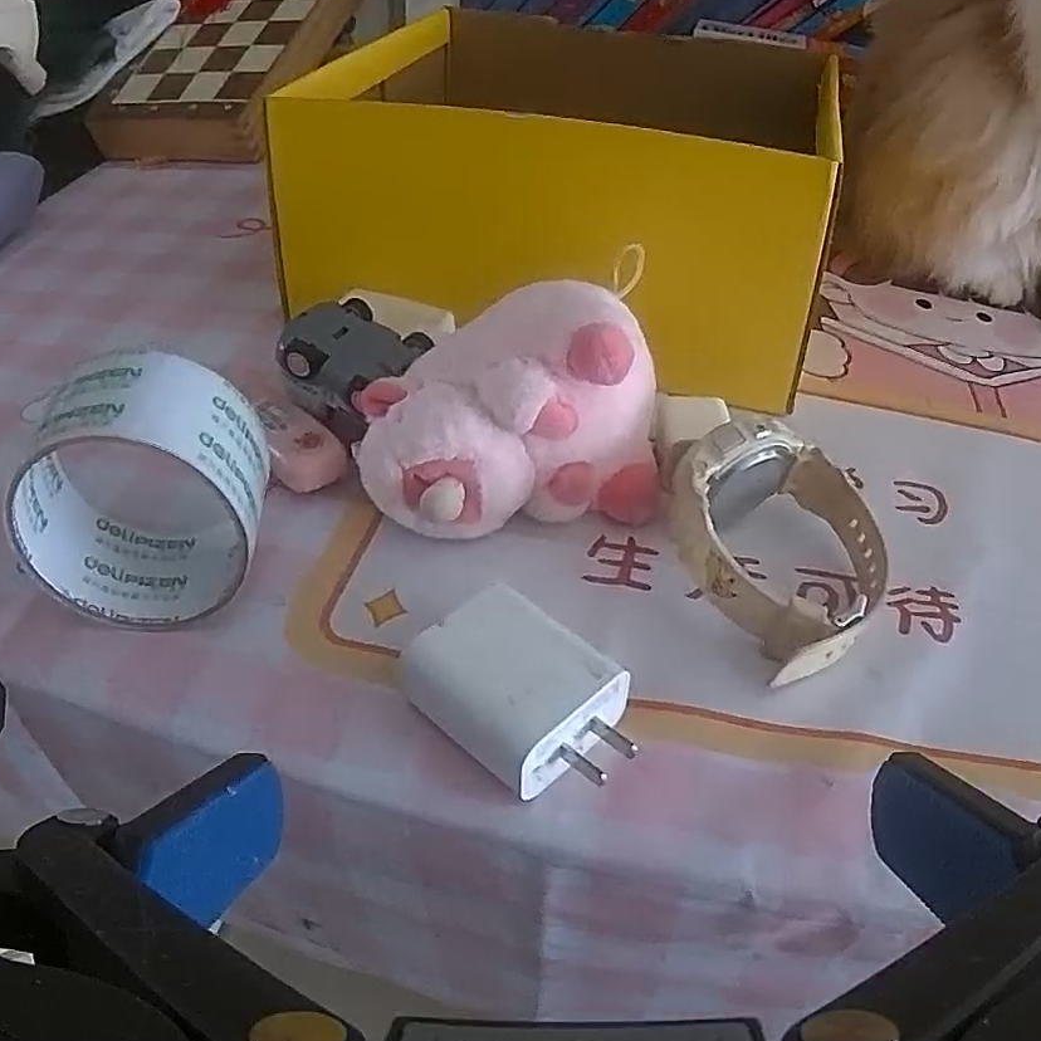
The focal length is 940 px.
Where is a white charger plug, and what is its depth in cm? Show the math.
Location: (517, 690)
Edges: (440, 621), (588, 748)
Apparent size = √((588 − 440)² + (748 − 621)²) = 195 px
Physical size ≈ 5.5 cm
Distance from the camera = focal length × physical size ÷ apparent size = 940 × 5.5 ÷ 195 = 26.5 cm
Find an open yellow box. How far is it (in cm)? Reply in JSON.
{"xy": [542, 206], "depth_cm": 35.8}
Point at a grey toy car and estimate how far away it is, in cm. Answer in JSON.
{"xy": [341, 351], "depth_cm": 34.2}
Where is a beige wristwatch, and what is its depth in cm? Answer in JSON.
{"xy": [781, 539], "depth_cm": 34.2}
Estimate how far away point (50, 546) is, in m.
0.28
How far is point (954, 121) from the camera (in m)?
0.43
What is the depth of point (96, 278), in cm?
47.2
